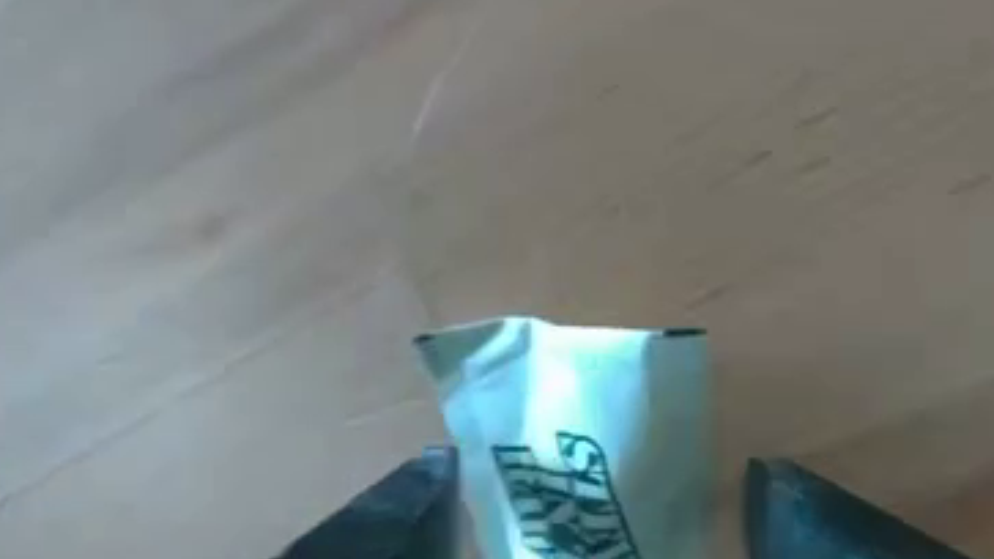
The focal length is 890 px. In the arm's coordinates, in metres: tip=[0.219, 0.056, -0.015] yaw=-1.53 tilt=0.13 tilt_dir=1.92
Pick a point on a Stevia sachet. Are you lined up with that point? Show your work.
Stevia sachet: pixel (587, 530)
Going straight down, the gripper lands at: (619, 499)
Gap right in the picture ~ -0.003 m
Gap up in the picture ~ 0.002 m
Picture right, in the arm's axes = (cos(yaw), sin(yaw)) = (cos(-1.53), sin(-1.53)) = (0.041, -0.999)
Picture up, in the arm's axes = (-sin(yaw), cos(yaw)) = (0.999, 0.041)
Move = gap right * picture right + gap up * picture up = -0.003 * (0.041, -0.999) + 0.002 * (0.999, 0.041) = (0.002, 0.003) m
Goal = tip + move = (0.219, 0.056) + (0.002, 0.003) = (0.221, 0.059) m
Distance to move = sqrt(0.002**2 + 0.003**2) = 0.004 m
Lined up (within 0.02 m)? 0.004 < 0.02, so yes
